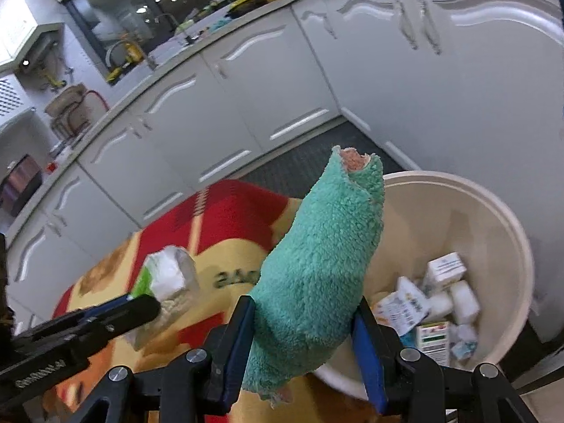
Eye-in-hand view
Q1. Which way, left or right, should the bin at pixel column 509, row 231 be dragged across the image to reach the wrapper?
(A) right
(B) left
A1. B

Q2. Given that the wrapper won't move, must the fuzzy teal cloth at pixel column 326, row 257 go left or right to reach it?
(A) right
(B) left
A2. B

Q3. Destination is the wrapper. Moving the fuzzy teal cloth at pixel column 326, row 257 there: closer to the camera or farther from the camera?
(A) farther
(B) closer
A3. A

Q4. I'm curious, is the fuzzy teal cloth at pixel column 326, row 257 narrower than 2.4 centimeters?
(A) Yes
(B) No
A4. B

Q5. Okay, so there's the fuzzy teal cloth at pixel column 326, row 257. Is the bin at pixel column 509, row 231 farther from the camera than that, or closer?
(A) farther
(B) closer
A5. A

